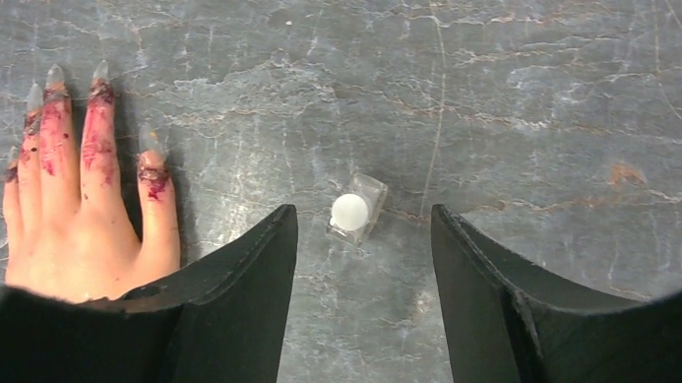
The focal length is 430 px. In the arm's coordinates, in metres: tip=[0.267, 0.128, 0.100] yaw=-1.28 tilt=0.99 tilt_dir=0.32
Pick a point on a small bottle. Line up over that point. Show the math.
Small bottle: at (356, 207)
Where the gripper would land: (367, 212)
Error right in the image ≈ -0.005 m
Error up in the image ≈ 0.002 m
Image right, in the arm's axes = (cos(yaw), sin(yaw)) = (cos(-1.28), sin(-1.28)) = (0.287, -0.958)
Image up, in the arm's axes = (-sin(yaw), cos(yaw)) = (0.958, 0.287)
Move = error right × image right + error up × image up = -0.005 × (0.287, -0.958) + 0.002 × (0.958, 0.287) = (0.000, 0.005) m
New position = tip + move = (0.267, 0.128) + (0.000, 0.005) = (0.267, 0.133) m
Distance to move = √(0.000² + 0.005²) = 0.005 m
Already lined up (within 0.02 m)? 0.005 < 0.02, so yes
